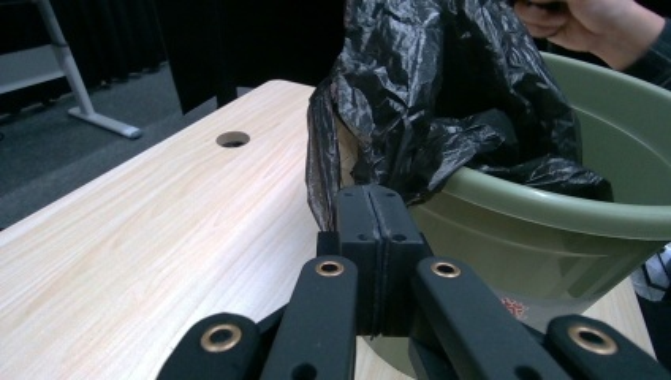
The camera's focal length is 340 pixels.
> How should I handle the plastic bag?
Grip its edge firmly but pull gently, so the thin plastic doesn't tear.
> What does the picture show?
A robot gripper is at the edge of a green bin on a wooden table, with a black plastic bag draped over the rim and a person's hand behind it.
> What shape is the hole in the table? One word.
Round
> How much distance separates the camera from the bin at pixel (554, 220)? Give it in centimetres. Just the number.
11.5
> the depth at point (454, 41)? Give it in centimetres. Just the number.
17.8
